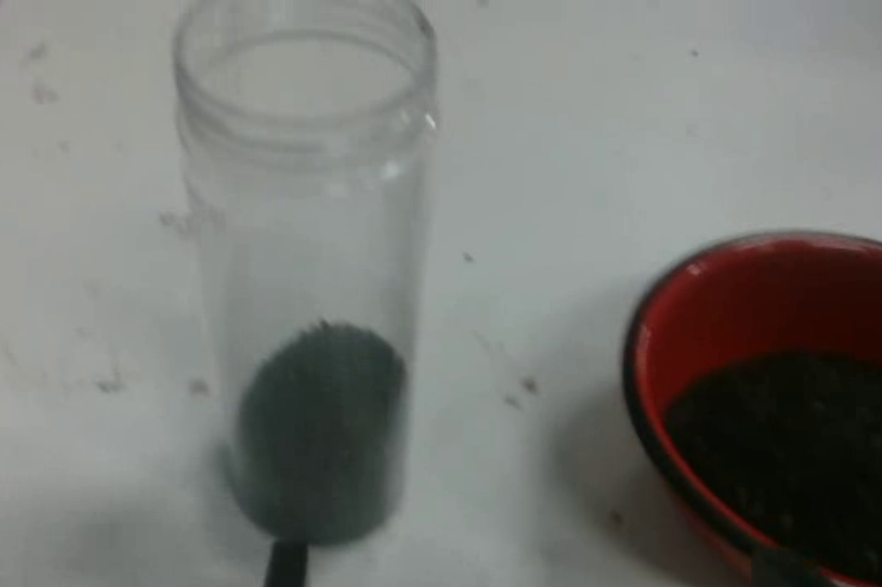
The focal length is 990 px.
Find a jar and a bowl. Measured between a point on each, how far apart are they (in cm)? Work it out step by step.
Jar: at (311, 278), depth: about 24.4 cm
Bowl: at (768, 411), depth: about 35.3 cm
Difference in the image plane: about 16.0 cm
Depth difference = 35.3 - 24.4 = 10.9 cm
Distance = sqrt(difference in the image plane^2 + depth difference^2) = sqrt(16.0^2 + 10.9^2) = 19.4 cm
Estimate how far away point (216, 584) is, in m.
0.337
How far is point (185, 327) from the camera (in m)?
0.409
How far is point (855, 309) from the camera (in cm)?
36.1
